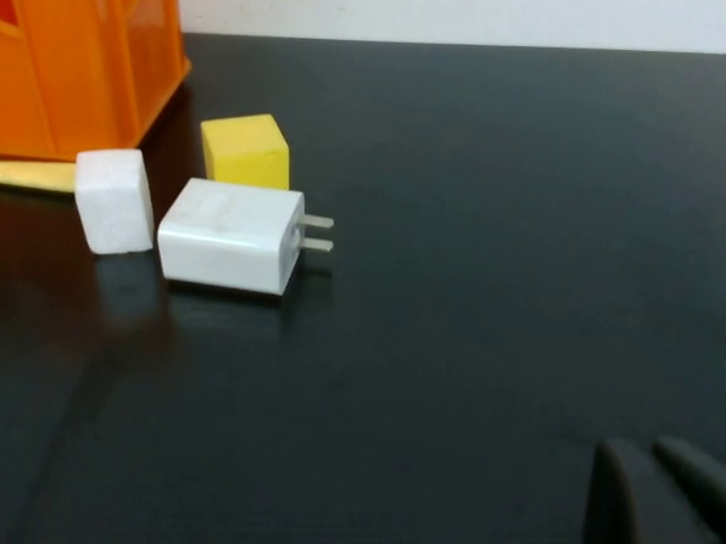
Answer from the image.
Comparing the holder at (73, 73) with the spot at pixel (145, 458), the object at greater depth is the holder at (73, 73).
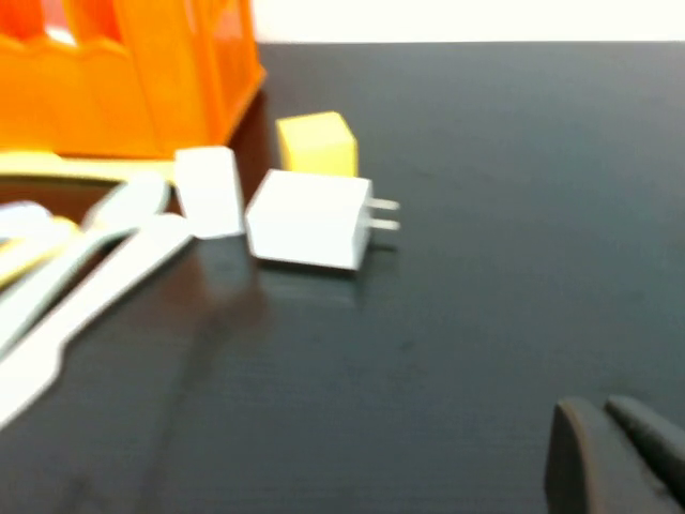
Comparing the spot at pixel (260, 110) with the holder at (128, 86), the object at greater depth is the spot at pixel (260, 110).
